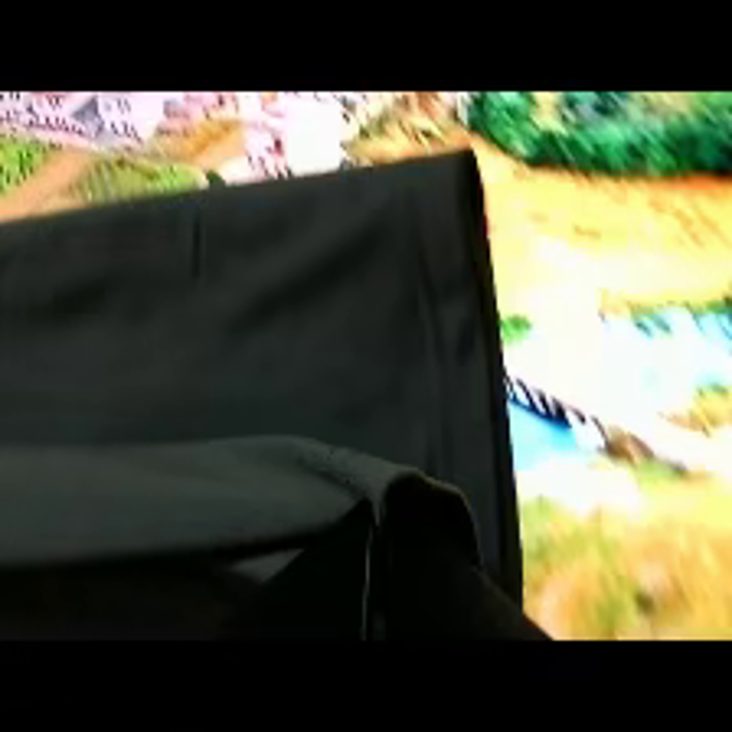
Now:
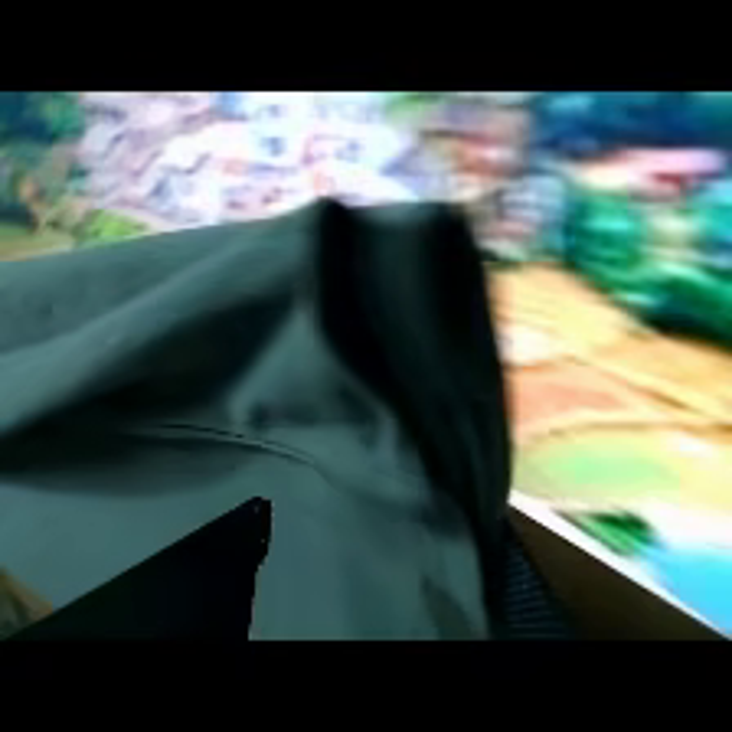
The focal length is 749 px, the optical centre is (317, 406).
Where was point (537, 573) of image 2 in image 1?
on the gripper
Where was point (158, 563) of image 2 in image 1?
on the gripper
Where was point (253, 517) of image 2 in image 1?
on the gripper
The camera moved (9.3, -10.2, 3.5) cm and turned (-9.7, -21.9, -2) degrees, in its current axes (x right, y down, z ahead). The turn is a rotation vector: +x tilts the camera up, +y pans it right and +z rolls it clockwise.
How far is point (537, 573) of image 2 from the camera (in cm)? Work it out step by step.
Same point in image 1: it moves with the camera, so can't triangulate
Estimated depth ≈ 13.5 cm
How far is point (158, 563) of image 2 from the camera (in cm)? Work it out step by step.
Same point in image 1: it moves with the camera, so can't triangulate
Estimated depth ≈ 12.7 cm
